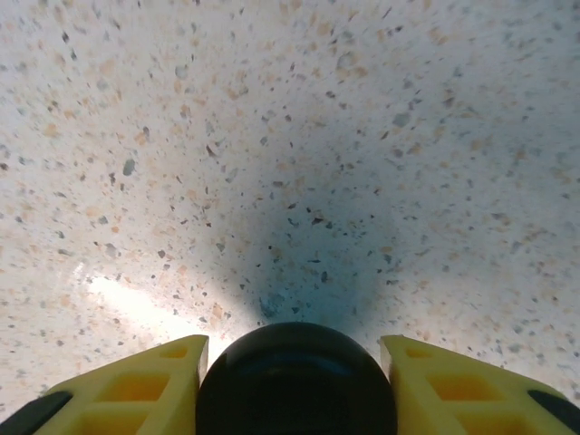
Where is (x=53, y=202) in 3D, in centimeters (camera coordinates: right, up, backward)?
(-7.8, 0.6, -11.5)

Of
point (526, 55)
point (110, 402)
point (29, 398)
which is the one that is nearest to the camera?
point (110, 402)

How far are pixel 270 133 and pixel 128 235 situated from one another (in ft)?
0.19

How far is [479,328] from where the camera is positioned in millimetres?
118

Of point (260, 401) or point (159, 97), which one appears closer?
point (260, 401)

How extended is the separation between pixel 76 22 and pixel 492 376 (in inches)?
5.53

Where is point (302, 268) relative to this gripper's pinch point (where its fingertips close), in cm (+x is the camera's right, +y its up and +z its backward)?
(0.2, 1.9, -2.3)

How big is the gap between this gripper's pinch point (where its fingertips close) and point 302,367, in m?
0.02

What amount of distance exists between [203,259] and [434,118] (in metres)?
0.08

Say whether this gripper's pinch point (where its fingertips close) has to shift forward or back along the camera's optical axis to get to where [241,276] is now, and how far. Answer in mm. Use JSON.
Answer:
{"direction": "forward", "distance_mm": 24}

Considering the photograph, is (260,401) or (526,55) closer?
(260,401)

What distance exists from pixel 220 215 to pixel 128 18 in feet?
0.21

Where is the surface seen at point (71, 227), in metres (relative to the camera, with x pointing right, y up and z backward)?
(-0.073, -0.002, -0.116)

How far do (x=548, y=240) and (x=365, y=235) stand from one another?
5.8cm

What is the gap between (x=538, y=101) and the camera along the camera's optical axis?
103 millimetres

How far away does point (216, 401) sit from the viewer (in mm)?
78

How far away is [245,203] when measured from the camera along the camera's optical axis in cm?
11.2

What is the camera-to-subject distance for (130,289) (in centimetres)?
12.0

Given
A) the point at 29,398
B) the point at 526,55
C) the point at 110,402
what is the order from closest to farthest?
1. the point at 110,402
2. the point at 526,55
3. the point at 29,398

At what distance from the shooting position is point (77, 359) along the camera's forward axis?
0.13 m

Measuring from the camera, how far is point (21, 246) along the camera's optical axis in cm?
11.8

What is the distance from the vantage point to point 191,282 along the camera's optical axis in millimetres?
118

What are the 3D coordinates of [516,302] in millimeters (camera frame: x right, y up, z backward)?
(74, -27, -115)

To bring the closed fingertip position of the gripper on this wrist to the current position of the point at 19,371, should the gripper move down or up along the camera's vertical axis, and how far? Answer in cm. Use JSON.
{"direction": "down", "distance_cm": 2.0}

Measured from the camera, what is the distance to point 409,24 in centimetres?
10.1

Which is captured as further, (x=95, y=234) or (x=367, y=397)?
(x=95, y=234)

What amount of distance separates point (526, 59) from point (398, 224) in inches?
2.35
